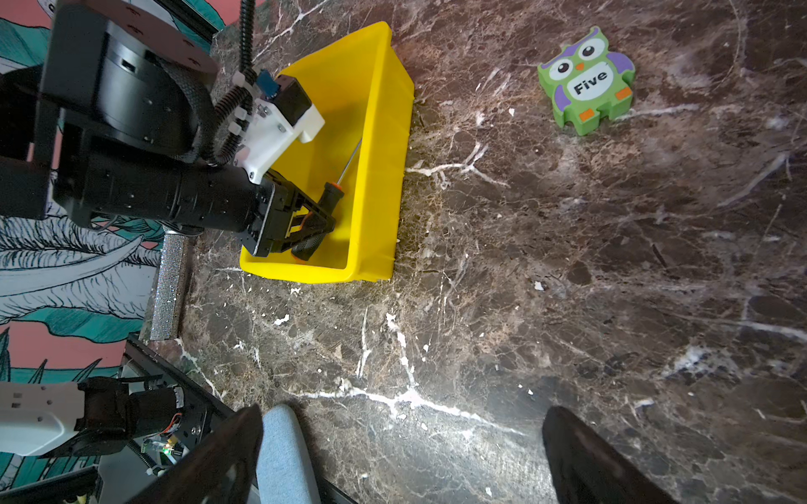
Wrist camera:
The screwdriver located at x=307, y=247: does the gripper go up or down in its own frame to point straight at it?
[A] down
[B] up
[A] down
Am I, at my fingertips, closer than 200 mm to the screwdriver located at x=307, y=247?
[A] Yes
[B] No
[B] No
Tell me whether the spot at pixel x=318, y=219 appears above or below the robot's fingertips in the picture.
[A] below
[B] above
[B] above
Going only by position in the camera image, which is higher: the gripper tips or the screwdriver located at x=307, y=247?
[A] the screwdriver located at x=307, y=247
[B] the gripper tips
[A] the screwdriver located at x=307, y=247
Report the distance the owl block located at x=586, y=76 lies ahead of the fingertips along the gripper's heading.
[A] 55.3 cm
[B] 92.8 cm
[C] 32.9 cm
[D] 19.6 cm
[D] 19.6 cm
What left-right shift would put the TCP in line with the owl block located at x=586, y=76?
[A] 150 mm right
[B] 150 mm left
[A] 150 mm right
